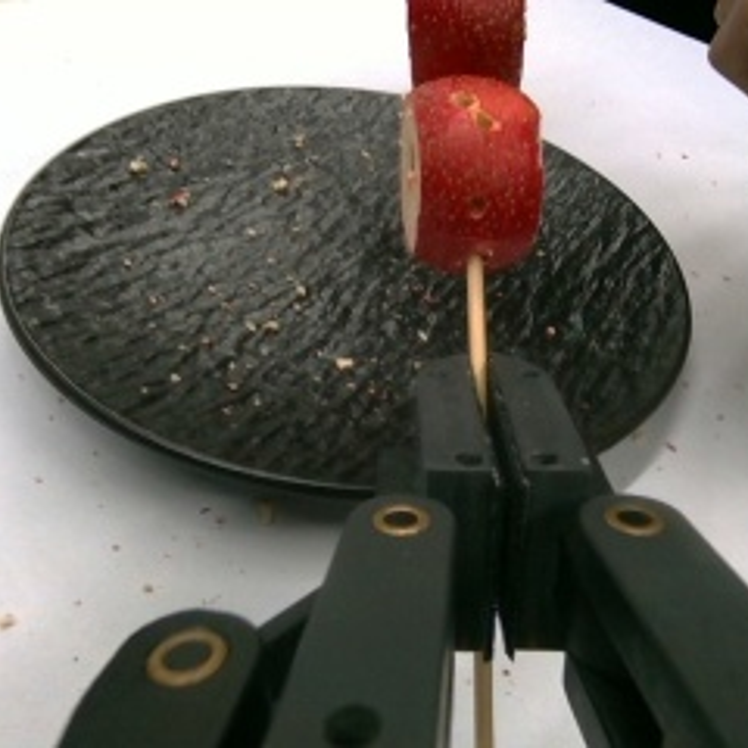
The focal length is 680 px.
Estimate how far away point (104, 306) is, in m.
0.18
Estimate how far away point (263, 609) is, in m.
0.14
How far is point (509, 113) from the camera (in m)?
0.10
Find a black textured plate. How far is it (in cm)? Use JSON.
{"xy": [225, 310], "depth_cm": 19.7}
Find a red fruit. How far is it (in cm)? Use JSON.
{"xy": [465, 32], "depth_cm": 10.4}
